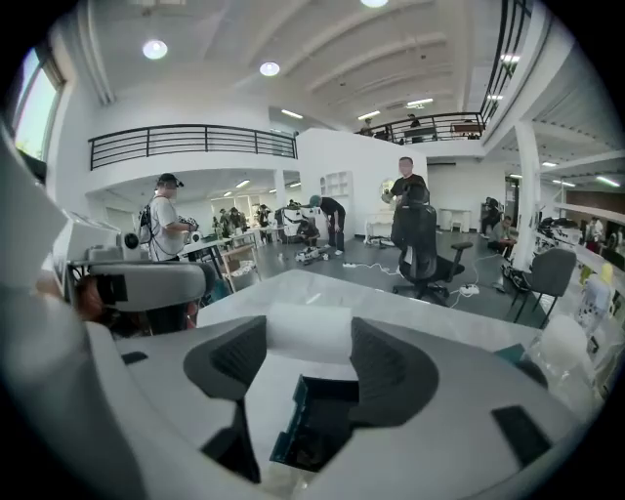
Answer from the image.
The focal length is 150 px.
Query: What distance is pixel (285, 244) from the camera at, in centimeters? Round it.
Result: about 427 centimeters
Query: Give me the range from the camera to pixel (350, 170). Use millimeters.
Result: about 3636 millimeters
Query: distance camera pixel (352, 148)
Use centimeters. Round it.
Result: about 344 centimeters
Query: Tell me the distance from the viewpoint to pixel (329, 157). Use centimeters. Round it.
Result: about 393 centimeters
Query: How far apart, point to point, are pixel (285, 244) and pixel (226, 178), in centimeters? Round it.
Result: about 289 centimeters
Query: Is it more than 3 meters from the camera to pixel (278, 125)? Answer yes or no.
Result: yes
